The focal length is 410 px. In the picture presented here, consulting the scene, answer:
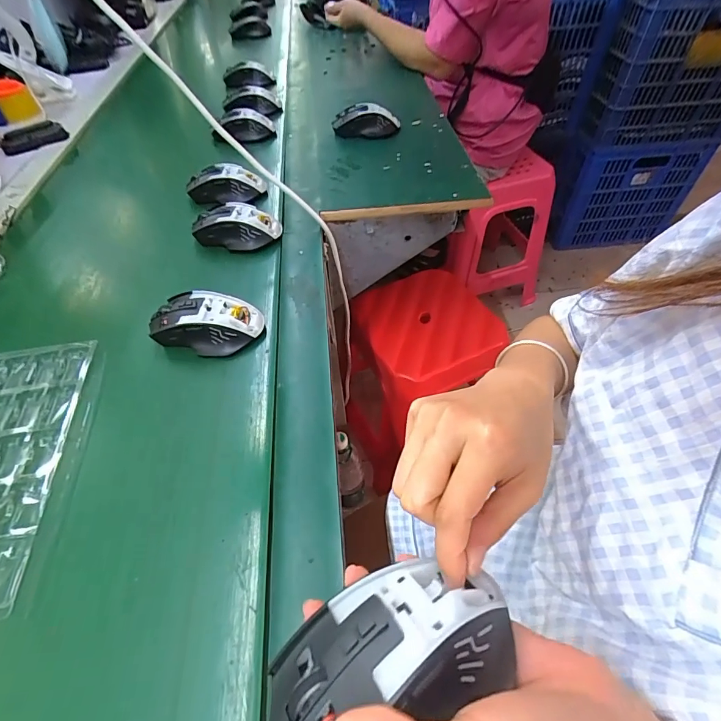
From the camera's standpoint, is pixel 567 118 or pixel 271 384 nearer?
pixel 271 384

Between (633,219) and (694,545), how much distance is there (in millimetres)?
1845

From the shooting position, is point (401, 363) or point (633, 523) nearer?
point (633, 523)

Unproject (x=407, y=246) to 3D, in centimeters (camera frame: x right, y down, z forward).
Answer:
(7.4, -18.1, 64.4)

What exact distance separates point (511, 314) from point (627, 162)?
26.04 inches

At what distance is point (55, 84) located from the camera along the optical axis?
0.910 meters

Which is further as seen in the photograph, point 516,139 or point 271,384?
point 516,139

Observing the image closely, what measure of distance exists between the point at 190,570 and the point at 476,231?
3.817 ft

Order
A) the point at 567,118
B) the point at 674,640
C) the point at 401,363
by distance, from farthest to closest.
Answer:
the point at 567,118, the point at 401,363, the point at 674,640

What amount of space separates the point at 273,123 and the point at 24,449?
2.250ft

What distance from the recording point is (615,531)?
0.255 meters

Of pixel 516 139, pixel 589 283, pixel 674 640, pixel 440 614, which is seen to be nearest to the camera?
pixel 440 614

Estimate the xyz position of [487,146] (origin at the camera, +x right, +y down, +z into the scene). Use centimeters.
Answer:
(32.3, -54.6, 103.6)

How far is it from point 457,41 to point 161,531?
3.374 feet

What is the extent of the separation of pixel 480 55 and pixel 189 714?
1.183 metres

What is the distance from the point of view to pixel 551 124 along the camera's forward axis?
139.8cm

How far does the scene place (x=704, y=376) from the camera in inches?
8.65

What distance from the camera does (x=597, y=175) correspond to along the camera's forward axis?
1.479 metres

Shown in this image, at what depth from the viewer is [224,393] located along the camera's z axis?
39.5 centimetres

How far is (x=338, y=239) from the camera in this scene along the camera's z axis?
618mm

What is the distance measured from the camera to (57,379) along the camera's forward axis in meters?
0.398

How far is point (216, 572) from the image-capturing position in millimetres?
310

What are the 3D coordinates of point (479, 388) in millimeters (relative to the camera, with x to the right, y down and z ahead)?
(73, 17, 251)
